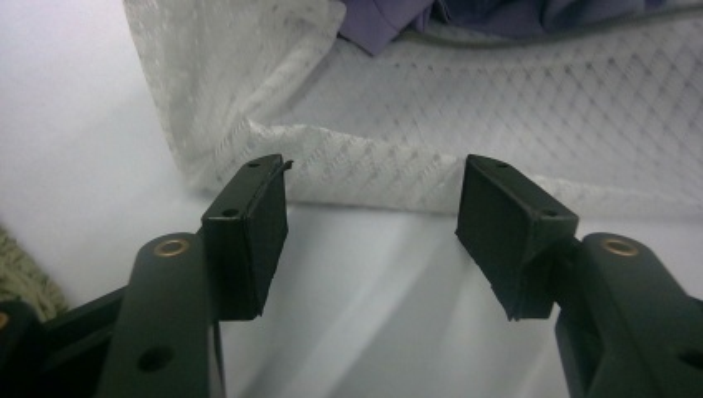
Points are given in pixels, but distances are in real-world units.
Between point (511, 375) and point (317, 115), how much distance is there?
0.293 ft

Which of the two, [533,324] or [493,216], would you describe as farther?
[533,324]

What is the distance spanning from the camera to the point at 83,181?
109 mm

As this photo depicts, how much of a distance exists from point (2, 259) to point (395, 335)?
9.8 centimetres

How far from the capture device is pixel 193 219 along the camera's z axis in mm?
104

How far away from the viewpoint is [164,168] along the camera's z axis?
11.3 centimetres

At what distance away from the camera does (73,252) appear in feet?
0.326

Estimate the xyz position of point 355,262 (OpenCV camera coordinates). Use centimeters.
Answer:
(0.1, 1.8, 10.3)

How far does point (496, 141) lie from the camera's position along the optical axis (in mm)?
108

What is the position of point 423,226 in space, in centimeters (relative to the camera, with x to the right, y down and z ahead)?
(2.1, 0.8, 10.7)

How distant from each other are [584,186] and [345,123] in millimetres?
69

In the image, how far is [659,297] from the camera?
48mm

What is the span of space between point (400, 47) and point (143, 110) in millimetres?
91

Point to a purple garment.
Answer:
(390,25)

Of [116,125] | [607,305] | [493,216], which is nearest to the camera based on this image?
[607,305]

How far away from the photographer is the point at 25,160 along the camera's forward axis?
0.111m

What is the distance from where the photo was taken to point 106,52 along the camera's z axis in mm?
133

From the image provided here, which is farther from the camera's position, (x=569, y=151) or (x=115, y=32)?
(x=115, y=32)
